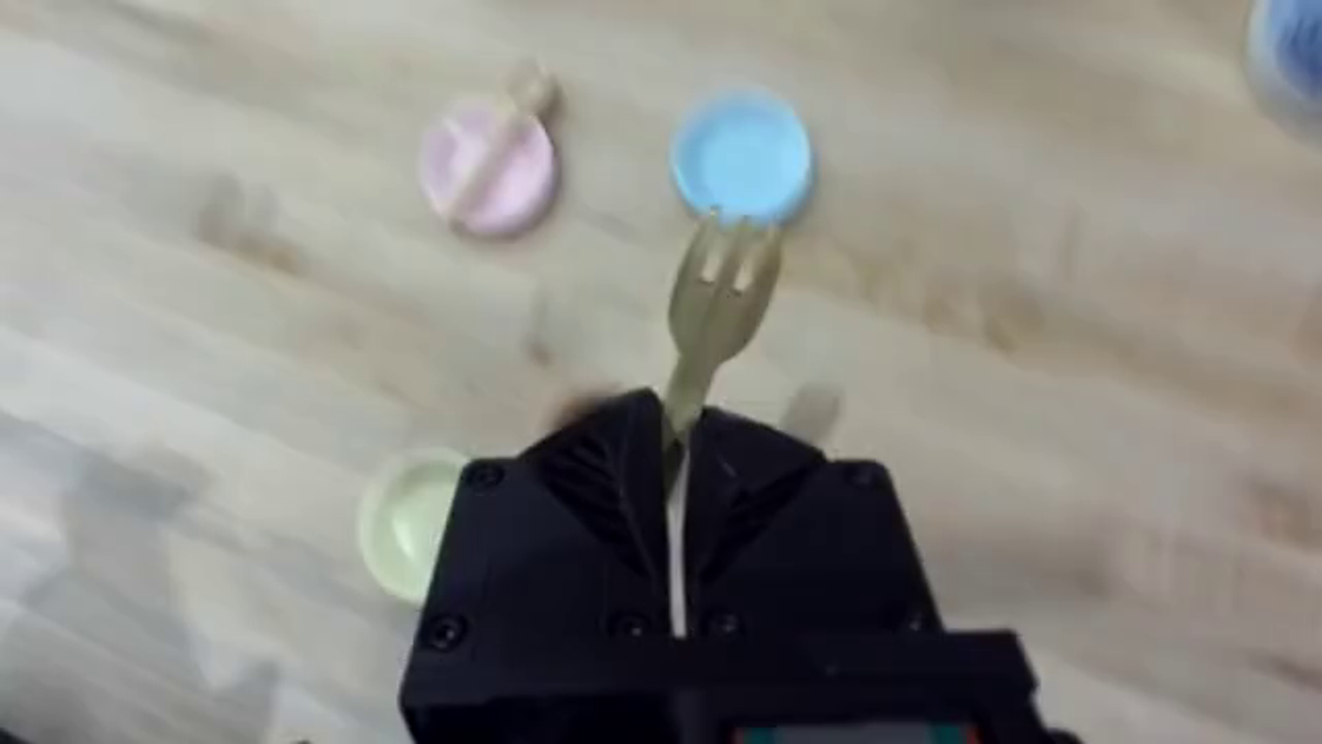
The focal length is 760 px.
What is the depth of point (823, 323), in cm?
41.6
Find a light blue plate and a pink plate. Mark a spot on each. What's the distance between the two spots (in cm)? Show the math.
Light blue plate: at (740, 151), depth ≈ 43.5 cm
Pink plate: at (511, 203), depth ≈ 43.8 cm
Difference across the image ≈ 13.6 cm
Depth difference = 43.8 − 43.5 = 0.3 cm
Straight-line distance = √(difference across the image² + depth difference²) = √(13.6² + 0.3²) = 13.6 cm
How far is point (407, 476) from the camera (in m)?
0.413
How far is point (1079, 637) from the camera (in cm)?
37.3
